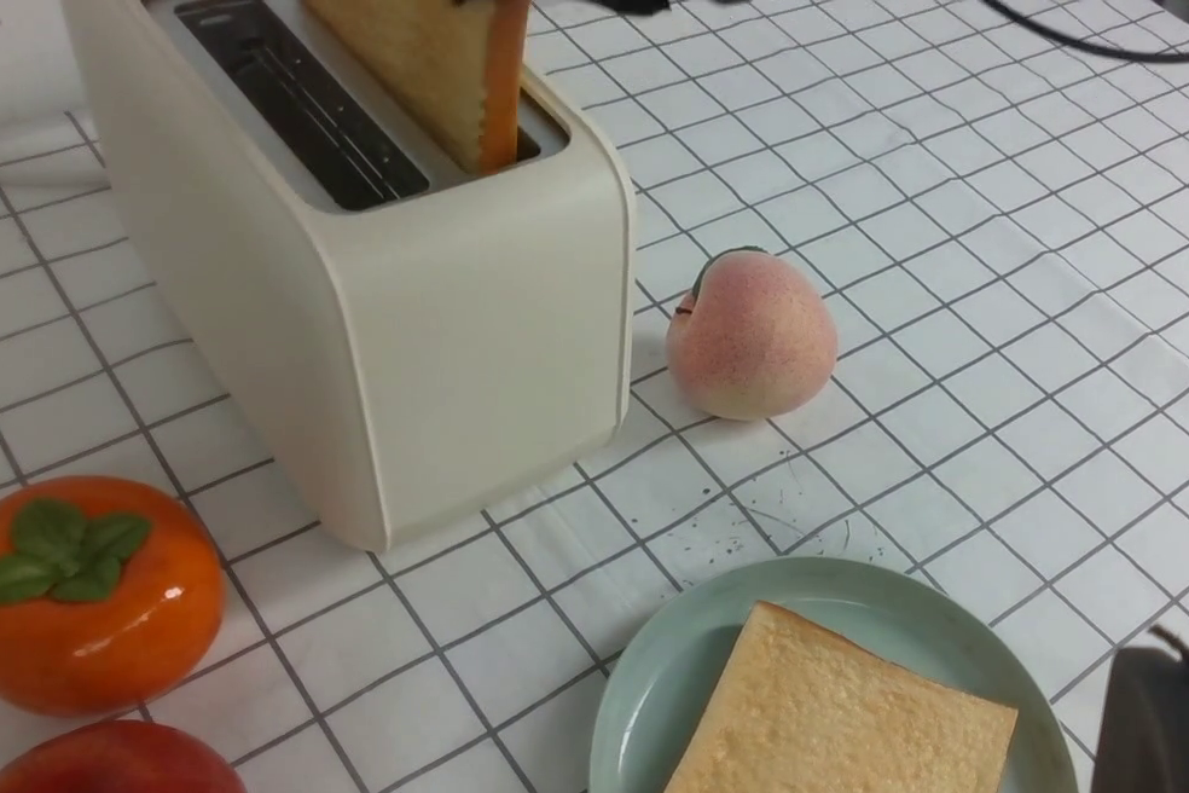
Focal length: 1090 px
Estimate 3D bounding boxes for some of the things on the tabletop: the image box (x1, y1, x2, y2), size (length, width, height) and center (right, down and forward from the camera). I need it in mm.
pink peach: [666, 248, 837, 421], [74, 54, 80], [72, -15, 514] mm

